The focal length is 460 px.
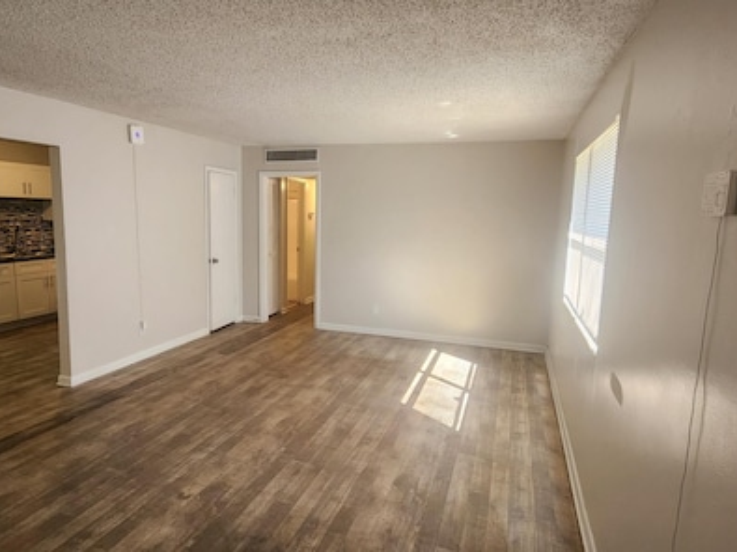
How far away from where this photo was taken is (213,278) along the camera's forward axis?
18.3 ft

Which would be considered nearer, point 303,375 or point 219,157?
point 303,375

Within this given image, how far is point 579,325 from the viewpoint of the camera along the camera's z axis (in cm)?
301

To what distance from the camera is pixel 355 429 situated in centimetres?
324

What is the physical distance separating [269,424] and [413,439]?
101 centimetres

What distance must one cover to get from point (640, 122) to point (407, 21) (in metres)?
1.03

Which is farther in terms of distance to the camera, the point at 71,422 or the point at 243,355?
the point at 243,355

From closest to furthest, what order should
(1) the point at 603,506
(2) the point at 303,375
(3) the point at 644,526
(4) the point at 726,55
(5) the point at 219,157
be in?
(4) the point at 726,55, (3) the point at 644,526, (1) the point at 603,506, (2) the point at 303,375, (5) the point at 219,157

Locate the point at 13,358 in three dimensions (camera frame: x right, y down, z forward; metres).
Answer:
(-3.57, 0.83, 4.41)

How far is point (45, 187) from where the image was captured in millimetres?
5726

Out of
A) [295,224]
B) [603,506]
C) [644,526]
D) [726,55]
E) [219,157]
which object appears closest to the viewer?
[726,55]

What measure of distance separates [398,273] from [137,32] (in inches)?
157

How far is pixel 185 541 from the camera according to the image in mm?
2064

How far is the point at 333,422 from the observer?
334 cm

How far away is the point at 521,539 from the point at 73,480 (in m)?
2.36

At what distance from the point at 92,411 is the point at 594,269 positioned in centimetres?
359

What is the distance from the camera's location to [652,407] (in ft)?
4.91

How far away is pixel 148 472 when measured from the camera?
8.48ft

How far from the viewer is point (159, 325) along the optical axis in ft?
15.4

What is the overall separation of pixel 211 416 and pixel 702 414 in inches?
118

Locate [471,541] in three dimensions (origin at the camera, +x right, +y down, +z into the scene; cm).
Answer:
(47, 123, 218)

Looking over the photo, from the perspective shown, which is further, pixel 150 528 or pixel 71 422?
pixel 71 422

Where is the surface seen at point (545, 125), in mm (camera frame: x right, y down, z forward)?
(1567, -1346, 4257)
